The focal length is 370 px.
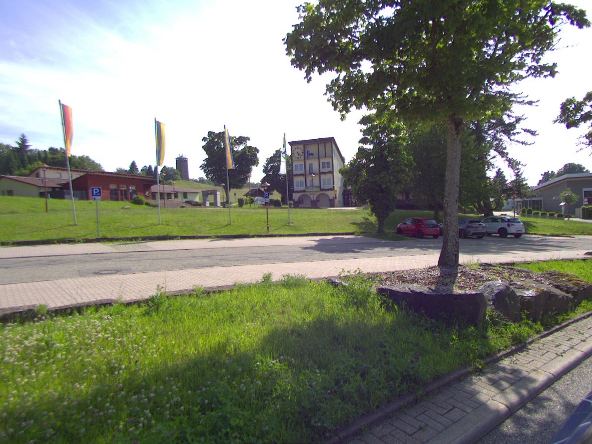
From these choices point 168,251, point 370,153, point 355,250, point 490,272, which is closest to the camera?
point 490,272

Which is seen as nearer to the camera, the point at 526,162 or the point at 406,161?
the point at 406,161

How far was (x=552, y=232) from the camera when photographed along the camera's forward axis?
3101 centimetres

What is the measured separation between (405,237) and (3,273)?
21.2 m

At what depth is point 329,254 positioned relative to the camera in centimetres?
1573

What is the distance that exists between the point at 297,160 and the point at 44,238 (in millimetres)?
52591

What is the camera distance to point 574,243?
76.1 feet

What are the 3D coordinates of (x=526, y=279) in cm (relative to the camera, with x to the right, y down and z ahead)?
(368, 88, 583)

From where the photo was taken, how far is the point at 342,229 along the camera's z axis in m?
29.4

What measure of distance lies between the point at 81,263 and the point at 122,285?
5.31 meters

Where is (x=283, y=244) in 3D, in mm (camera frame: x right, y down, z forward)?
(-678, 1181, 20121)

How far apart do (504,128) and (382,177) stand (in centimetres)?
2073

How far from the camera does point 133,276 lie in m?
9.46

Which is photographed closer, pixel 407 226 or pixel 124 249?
pixel 124 249

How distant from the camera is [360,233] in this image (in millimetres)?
28103

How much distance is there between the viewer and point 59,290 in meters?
7.49

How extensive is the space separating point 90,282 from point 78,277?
123 centimetres

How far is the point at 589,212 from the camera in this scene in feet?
181

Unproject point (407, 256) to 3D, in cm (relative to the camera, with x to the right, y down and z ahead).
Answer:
(455, 135, 1495)

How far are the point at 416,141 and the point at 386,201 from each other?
727 centimetres

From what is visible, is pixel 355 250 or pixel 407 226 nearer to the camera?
pixel 355 250

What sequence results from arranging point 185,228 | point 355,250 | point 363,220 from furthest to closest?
1. point 363,220
2. point 185,228
3. point 355,250

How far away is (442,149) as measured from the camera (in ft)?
106
